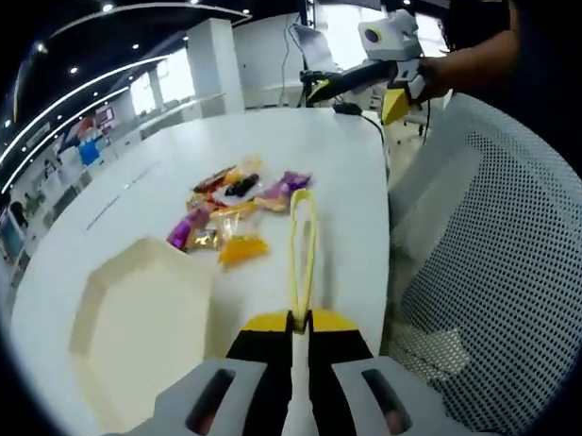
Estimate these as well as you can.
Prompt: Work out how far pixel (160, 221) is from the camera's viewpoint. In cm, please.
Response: about 25.8 cm

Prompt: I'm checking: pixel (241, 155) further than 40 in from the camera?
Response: no

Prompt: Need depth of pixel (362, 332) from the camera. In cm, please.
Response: about 12.7 cm

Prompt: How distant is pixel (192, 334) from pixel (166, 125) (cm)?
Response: about 322.5 cm

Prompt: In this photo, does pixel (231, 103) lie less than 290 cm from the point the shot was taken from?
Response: no

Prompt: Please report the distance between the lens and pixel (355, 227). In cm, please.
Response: about 20.9 cm

